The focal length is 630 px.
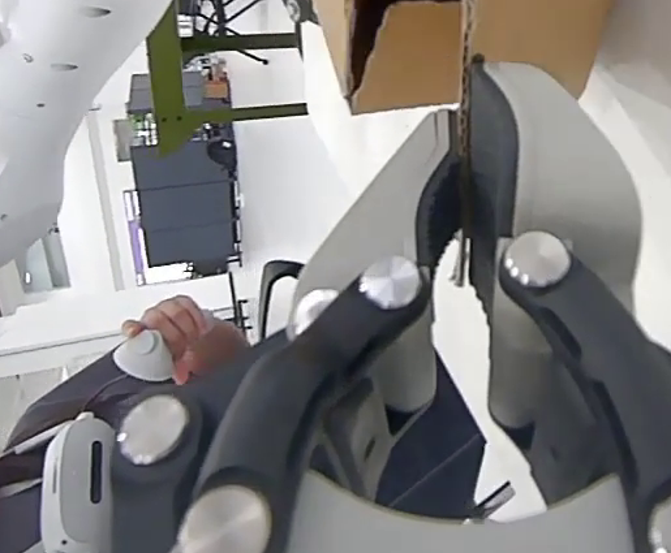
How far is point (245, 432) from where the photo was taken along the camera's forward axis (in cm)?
7.4

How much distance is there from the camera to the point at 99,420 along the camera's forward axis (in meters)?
0.93

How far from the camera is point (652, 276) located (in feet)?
0.62

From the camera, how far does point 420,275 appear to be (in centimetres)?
9.3

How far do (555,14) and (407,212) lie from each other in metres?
0.09

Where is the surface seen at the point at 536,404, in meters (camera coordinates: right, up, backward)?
(0.028, -0.019, -0.093)

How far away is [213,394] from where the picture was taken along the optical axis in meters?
0.09

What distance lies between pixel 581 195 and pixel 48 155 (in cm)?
43.4

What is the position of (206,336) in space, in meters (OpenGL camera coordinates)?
(-0.156, -0.064, -0.830)

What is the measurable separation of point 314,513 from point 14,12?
1.227 ft

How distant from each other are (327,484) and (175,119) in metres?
1.14

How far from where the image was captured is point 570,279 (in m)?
0.08

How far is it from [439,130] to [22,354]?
6.31 metres

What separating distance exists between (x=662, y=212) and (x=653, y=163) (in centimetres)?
1.5

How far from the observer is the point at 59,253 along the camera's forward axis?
5965 millimetres

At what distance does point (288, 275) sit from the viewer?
43.07 inches

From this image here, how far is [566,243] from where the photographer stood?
0.289ft

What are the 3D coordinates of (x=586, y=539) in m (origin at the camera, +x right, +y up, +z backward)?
(0.023, -0.025, -0.062)
